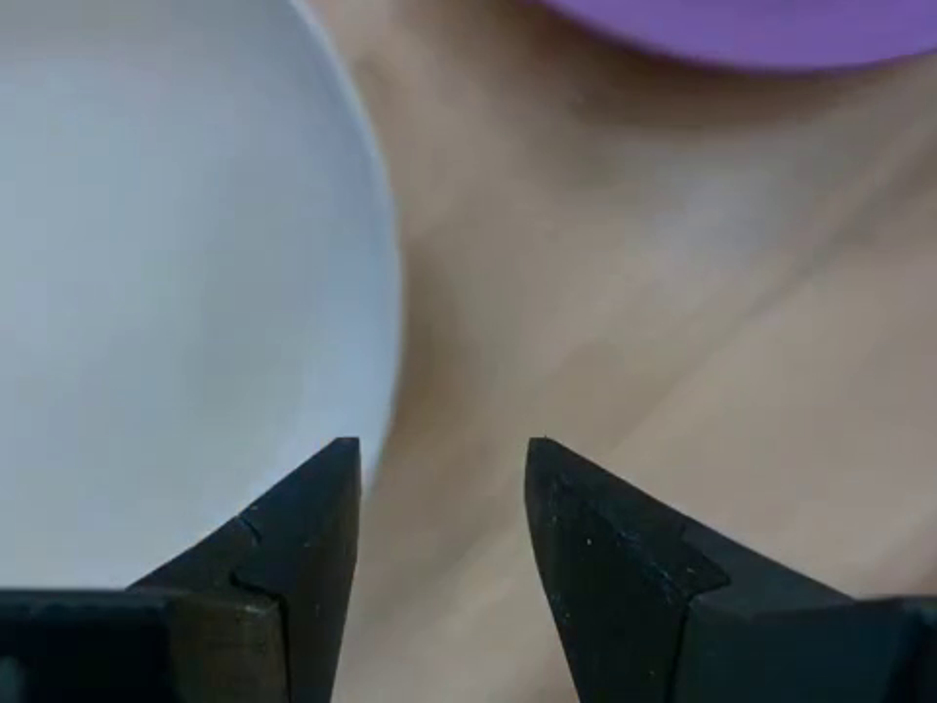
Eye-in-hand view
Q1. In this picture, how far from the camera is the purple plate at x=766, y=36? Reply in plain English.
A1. Looks like 13.1cm.

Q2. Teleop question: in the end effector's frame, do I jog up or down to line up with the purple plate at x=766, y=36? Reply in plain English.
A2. Move the gripper up.

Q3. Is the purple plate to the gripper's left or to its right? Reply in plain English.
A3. It's right for the purple plate.

